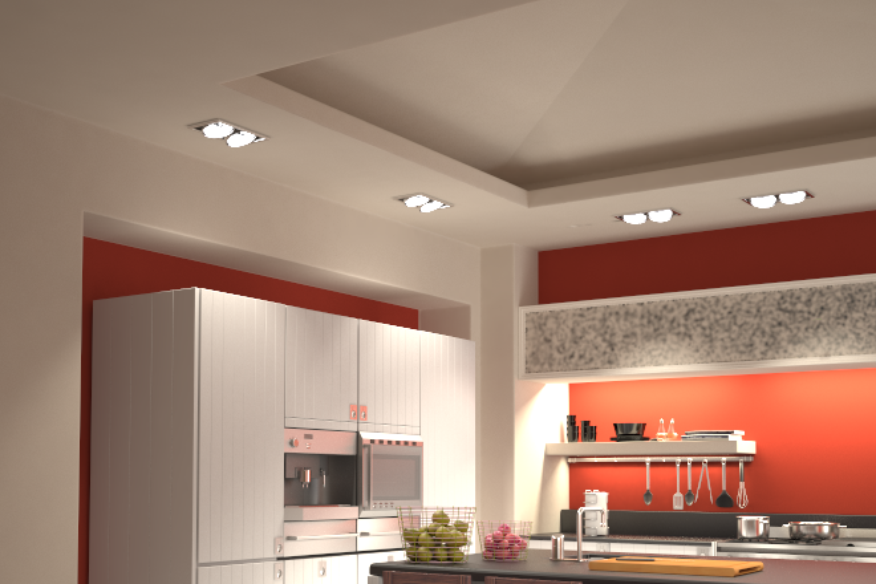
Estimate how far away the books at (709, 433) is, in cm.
783.3
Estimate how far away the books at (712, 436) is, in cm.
782.5
